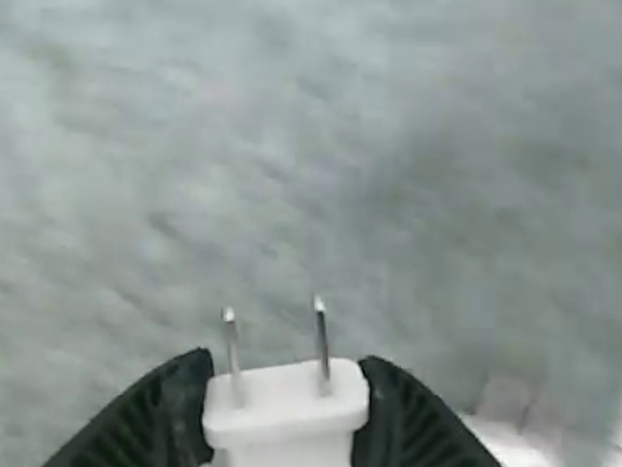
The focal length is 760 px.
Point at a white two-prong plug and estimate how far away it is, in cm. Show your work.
Location: (283, 424)
Opposite edges: (202, 419), (351, 453)
Size in the image = √((351 - 202)² + (453 - 419)²) = 153 px
Actual size ≈ 2.4 cm
Depth = focal length × actual size / size in the image = 760 × 2.4 / 153 = 11.9 cm
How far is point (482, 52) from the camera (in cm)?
15.0
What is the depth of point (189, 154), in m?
0.155
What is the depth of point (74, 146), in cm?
15.4
